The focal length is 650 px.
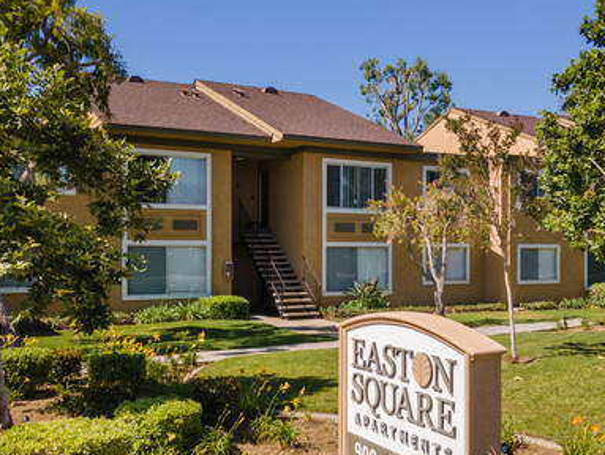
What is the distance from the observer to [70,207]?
21.9m

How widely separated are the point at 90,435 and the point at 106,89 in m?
13.0

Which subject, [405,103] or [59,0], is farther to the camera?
[405,103]

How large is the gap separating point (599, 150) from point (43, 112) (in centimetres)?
1501

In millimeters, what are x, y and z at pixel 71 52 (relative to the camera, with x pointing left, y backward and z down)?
(5757, -16978, -4385)

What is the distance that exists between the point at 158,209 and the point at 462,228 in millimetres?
11077

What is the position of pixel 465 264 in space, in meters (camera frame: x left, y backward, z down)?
(-7.15, -27.87, 1.63)

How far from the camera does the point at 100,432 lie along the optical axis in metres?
6.76

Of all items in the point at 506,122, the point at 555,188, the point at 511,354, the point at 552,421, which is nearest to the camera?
the point at 552,421

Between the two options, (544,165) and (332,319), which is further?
(332,319)

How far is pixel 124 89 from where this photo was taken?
2630 cm

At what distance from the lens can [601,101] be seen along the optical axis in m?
18.0

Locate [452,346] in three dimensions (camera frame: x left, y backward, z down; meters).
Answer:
(-1.20, -5.07, 0.95)

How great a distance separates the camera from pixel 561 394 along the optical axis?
10.3 meters

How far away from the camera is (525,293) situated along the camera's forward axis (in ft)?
92.6

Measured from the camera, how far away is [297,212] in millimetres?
25679

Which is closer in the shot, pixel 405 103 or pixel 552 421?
pixel 552 421

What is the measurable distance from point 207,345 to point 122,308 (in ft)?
24.4

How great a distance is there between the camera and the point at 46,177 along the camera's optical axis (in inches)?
434

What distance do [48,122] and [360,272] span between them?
713 inches

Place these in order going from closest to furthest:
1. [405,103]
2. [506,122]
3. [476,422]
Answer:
[476,422]
[506,122]
[405,103]

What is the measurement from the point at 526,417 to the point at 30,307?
6974mm

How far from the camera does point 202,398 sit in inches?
357
